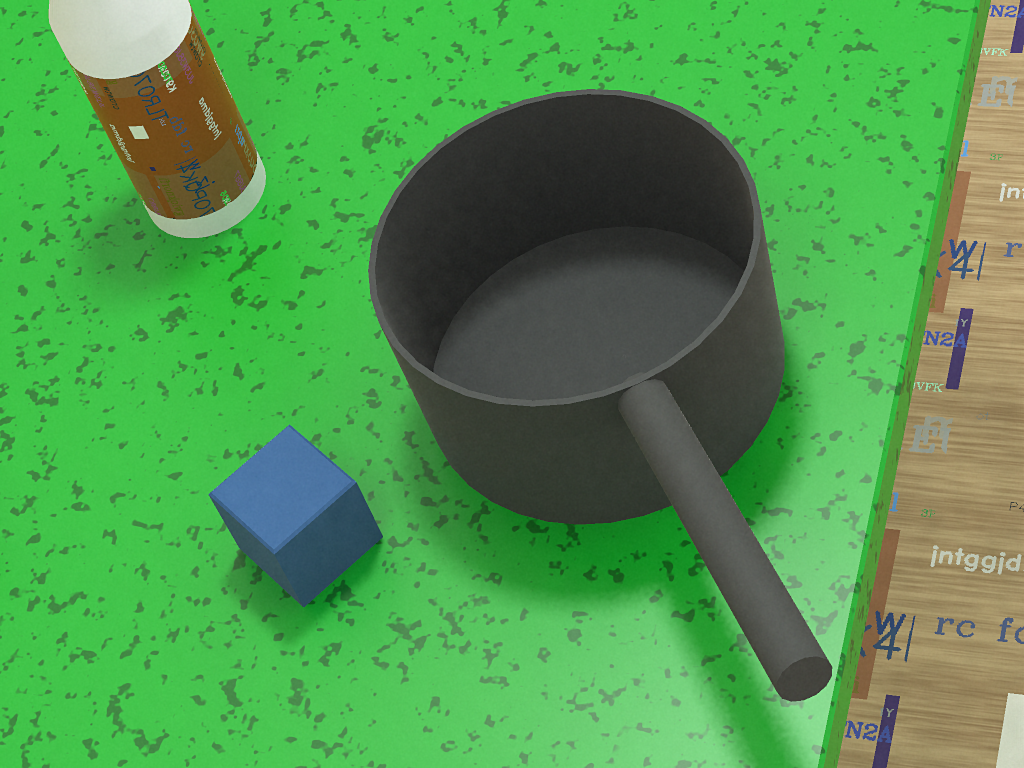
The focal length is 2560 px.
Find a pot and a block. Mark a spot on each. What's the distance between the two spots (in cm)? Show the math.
Pot: at (590, 300), depth ≈ 118.1 cm
Block: at (296, 515), depth ≈ 109.3 cm
Difference in the image plane ≈ 15.9 cm
Depth difference = 118.1 − 109.3 = 8.8 cm
Distance = √(difference in the image plane² + depth difference²) = √(15.9² + 8.8²) = 18.2 cm
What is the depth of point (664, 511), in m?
1.11
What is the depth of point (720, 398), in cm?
107.6
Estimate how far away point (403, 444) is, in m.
1.16
